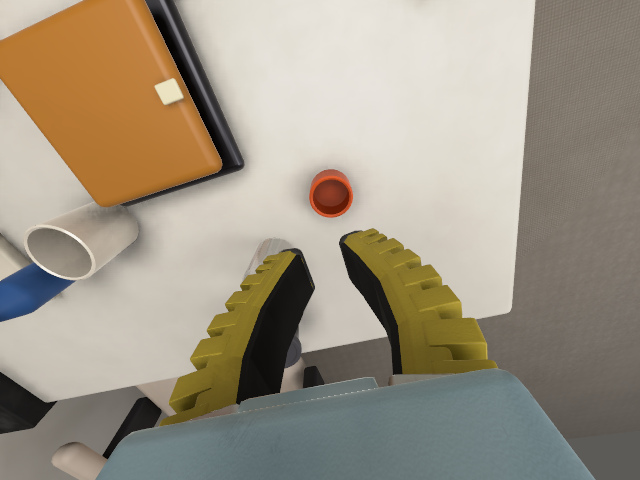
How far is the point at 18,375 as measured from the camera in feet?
1.662

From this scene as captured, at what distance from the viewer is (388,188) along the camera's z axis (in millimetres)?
312

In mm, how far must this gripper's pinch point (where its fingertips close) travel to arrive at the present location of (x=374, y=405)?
98

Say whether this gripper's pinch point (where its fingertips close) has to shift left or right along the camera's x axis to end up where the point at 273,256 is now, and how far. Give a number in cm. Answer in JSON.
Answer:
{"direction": "left", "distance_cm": 2.8}

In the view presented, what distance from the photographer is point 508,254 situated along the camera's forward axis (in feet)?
1.170

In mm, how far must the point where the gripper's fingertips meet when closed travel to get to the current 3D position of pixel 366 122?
204

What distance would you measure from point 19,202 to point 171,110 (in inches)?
11.19

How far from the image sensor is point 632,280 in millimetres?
1299

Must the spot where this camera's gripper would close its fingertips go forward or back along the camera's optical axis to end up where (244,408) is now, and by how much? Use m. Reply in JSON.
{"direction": "back", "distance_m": 0.084}

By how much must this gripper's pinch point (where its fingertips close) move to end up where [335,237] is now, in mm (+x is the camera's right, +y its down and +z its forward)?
(18, -18, 207)

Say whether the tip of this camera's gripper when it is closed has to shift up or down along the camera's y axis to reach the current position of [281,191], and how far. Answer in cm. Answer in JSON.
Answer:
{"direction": "up", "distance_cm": 7.5}

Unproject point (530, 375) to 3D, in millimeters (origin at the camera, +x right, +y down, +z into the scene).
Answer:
(1403, 903, 1685)

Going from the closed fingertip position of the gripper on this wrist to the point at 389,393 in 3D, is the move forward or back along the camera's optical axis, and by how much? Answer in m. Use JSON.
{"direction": "back", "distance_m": 0.095}

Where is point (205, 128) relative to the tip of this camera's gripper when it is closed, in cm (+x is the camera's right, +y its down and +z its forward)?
(-11.3, -12.1, 10.2)

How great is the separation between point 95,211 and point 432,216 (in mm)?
410

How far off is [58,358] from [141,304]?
0.814ft

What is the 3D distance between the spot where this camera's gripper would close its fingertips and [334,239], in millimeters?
210

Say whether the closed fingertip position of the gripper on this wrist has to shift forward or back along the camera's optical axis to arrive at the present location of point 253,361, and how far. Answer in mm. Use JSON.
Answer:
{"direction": "back", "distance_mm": 58}

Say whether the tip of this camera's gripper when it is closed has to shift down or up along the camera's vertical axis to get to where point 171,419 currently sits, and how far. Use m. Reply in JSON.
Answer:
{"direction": "down", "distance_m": 0.031}

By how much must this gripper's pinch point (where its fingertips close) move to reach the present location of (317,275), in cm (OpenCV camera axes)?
(-0.7, 3.9, 23.8)
